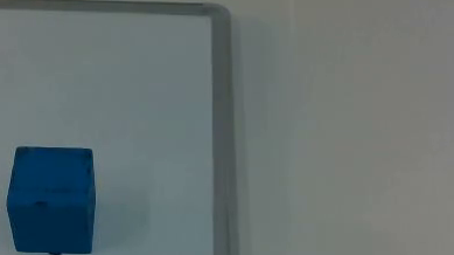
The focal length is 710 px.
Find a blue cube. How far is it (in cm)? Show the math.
Location: (53, 184)
Edges: (49, 253), (52, 148)
Span in pixels = √((52 - 49)² + (253 - 148)²) = 105 px
True span ≈ 6.7 cm
Depth = focal length · true span / span in pixels = 710 · 6.7 / 105 = 45.3 cm
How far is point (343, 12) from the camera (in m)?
0.637
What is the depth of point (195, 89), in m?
0.567
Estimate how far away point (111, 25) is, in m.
0.623
